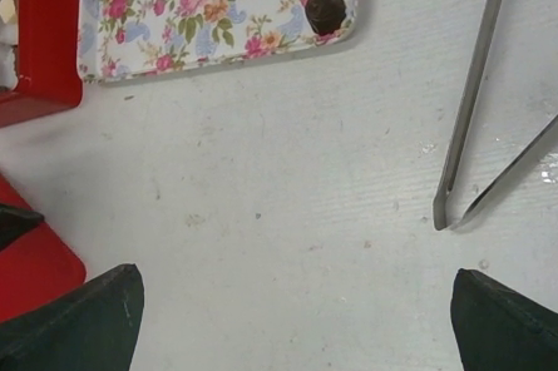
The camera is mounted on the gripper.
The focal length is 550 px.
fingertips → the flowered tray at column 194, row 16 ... 37.0 centimetres.
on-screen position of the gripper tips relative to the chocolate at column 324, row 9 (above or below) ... Below.
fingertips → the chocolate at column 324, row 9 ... 27.7 centimetres.
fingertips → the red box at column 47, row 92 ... 44.8 centimetres.
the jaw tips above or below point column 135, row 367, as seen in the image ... Above.
